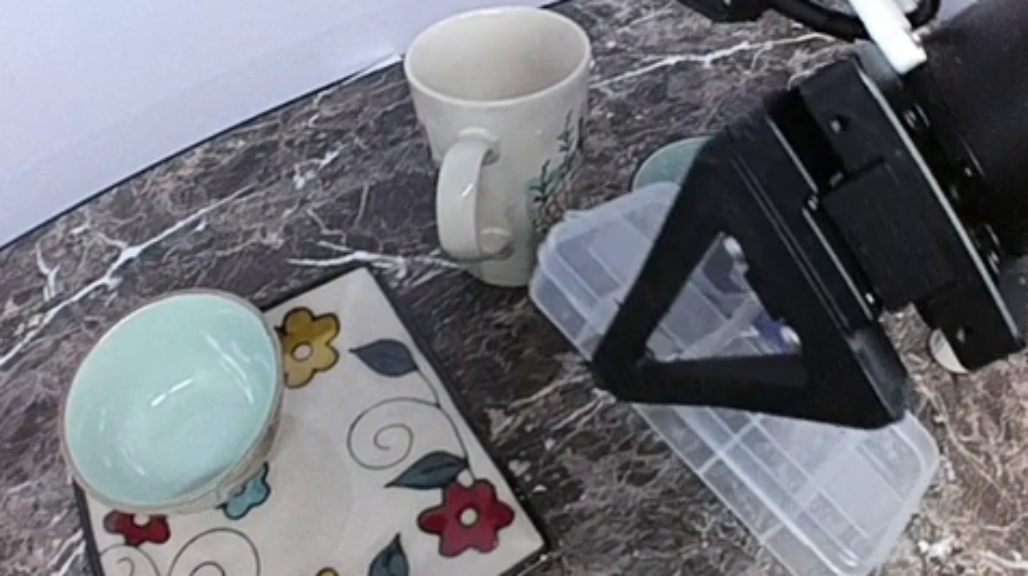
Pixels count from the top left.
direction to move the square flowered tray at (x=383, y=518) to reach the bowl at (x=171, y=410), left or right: left
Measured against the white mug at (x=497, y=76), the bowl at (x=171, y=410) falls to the left in the image.
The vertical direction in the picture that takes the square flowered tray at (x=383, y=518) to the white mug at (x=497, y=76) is up.
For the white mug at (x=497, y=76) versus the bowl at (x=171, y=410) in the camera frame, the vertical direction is up.
